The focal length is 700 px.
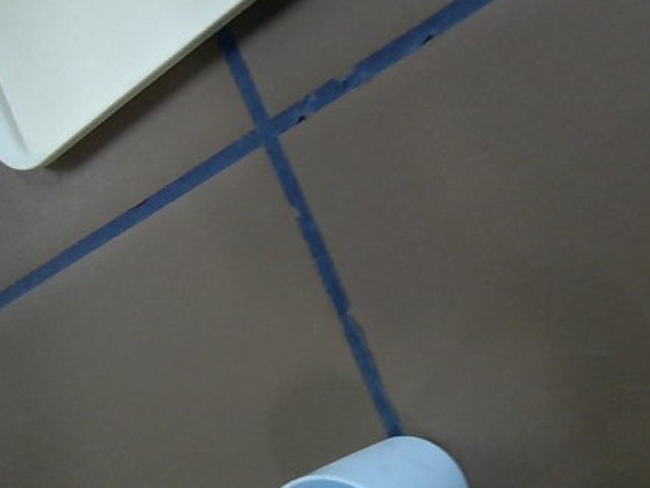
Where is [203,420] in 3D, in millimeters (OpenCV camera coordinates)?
(-68, 100, 399)

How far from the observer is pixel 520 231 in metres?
0.30

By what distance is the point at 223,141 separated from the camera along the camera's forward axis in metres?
0.38

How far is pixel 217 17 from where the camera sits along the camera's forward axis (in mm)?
361

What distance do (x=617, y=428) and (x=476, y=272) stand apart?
0.09 m

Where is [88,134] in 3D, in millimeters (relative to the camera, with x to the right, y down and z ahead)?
(-139, -65, 425)

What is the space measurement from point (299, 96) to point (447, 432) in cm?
18.0

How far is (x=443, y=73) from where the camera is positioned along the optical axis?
12.49 inches

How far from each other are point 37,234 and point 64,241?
0.02m

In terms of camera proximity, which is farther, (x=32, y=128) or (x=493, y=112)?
(x=32, y=128)

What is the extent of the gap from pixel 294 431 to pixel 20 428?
0.696 feet

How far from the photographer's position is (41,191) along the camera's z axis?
0.45 metres

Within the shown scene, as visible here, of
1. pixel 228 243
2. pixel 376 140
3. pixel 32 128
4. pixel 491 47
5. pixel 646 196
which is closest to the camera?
pixel 646 196

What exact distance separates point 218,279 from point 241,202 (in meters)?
0.04

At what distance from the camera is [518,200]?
0.999ft

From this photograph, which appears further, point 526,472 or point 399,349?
point 399,349

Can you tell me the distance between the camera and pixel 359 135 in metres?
0.34

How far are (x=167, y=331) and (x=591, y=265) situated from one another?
0.24 m

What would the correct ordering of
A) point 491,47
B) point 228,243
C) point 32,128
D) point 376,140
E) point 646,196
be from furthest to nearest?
point 32,128 → point 228,243 → point 376,140 → point 491,47 → point 646,196

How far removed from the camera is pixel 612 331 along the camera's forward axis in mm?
289

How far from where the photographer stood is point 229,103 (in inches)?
14.77

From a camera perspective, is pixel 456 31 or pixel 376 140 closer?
pixel 456 31

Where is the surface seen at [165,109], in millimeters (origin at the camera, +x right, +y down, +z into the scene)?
(-87, -74, 396)
